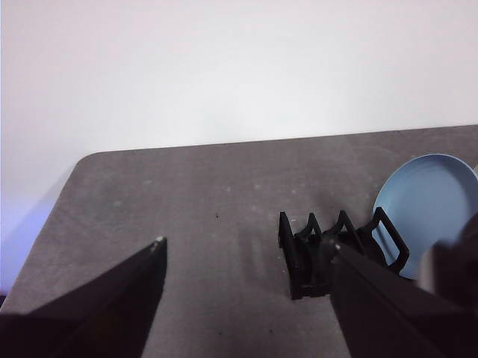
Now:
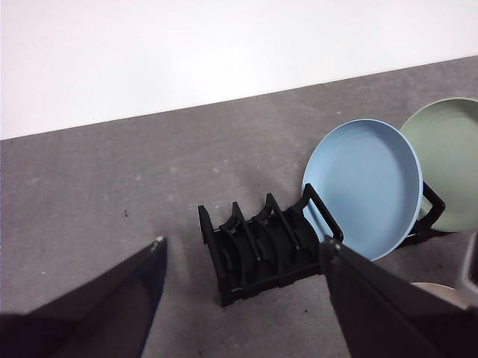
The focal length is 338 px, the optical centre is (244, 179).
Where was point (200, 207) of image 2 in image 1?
[282, 213]
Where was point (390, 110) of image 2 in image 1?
[465, 158]
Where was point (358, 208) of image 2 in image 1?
[426, 233]
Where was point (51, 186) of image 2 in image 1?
[161, 187]
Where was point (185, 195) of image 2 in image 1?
[266, 207]
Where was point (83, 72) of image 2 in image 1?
[196, 103]
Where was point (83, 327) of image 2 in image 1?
on the gripper
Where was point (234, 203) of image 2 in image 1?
[311, 214]
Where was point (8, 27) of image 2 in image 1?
[150, 64]
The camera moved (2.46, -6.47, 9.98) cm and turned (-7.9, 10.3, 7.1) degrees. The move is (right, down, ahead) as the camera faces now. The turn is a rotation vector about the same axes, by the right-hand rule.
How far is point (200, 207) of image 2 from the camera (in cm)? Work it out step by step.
In image 1: (282, 213)
Lens distortion: small
Corrected for the turn = (282, 213) rotated by (7.9, -10.3, -7.1) degrees = (222, 165)
Disparity in y = 165 - 207 = -42 px
Pixels from centre = 165 - 179 = -14 px
Depth = (focal length * move down - pixels from centre * move ahead) / disparity = (338 * (-6.47) - (-14) * 9.98) / (-42) = (-2186.86 - (-139.72)) / (-42) = -2047.14 / (-42) = 48.7 cm
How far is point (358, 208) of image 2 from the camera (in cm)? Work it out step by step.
In image 1: (426, 233)
Lens distortion: small
Corrected for the turn = (426, 233) rotated by (7.9, -10.3, -7.1) degrees = (355, 166)
Disparity in y = 166 - 208 = -42 px
Pixels from centre = 166 - 179 = -13 px
Depth = (focal length * move down - pixels from centre * move ahead) / disparity = (338 * (-6.47) - (-13) * 9.98) / (-42) = (-2186.86 - (-129.74)) / (-42) = -2057.12 / (-42) = 49.0 cm
